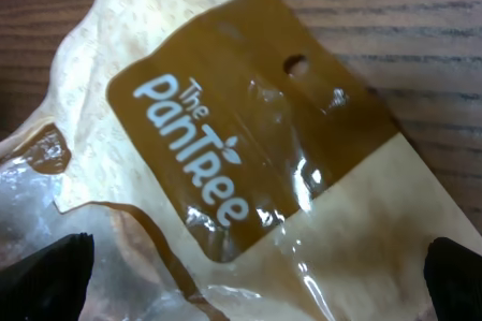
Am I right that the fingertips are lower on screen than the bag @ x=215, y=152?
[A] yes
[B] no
A
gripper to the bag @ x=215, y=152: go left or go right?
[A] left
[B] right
A
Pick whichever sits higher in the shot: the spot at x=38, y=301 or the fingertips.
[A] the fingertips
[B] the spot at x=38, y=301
A
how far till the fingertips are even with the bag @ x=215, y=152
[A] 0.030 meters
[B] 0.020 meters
A
